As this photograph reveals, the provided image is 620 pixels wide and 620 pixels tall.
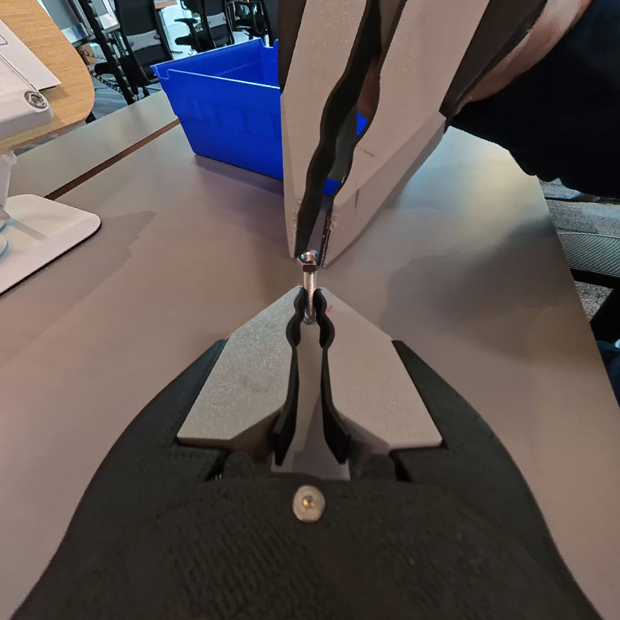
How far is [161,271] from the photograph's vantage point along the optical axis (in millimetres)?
262

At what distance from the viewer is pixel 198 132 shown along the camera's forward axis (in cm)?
38.4

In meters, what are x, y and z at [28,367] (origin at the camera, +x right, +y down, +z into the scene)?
(-0.207, 0.042, 0.201)

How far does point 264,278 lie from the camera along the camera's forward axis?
251 mm

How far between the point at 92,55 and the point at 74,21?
4590 millimetres

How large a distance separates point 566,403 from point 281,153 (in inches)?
13.98

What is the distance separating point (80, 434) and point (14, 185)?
41.9 cm

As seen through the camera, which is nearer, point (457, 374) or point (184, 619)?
point (184, 619)

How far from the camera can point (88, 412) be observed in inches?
7.01

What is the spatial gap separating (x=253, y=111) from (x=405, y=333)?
0.29 m

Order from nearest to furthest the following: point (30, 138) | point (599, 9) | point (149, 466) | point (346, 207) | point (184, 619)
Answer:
point (184, 619), point (149, 466), point (346, 207), point (599, 9), point (30, 138)

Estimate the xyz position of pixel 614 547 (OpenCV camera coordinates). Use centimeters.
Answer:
(14.7, 11.4, 12.8)

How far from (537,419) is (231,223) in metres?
0.32

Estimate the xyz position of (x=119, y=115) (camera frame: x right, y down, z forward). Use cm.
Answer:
(-38.0, -39.0, 55.1)

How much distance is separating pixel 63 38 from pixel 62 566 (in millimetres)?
385

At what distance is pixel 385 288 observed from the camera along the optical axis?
239 mm

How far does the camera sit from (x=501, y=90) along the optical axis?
16.7 cm

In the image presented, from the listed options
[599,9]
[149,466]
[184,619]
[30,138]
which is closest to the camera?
[184,619]

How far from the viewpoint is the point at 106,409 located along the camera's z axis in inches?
7.07

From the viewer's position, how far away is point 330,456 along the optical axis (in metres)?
0.16

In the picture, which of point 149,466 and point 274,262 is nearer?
point 149,466

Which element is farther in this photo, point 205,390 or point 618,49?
point 618,49

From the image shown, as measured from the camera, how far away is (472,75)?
83 mm
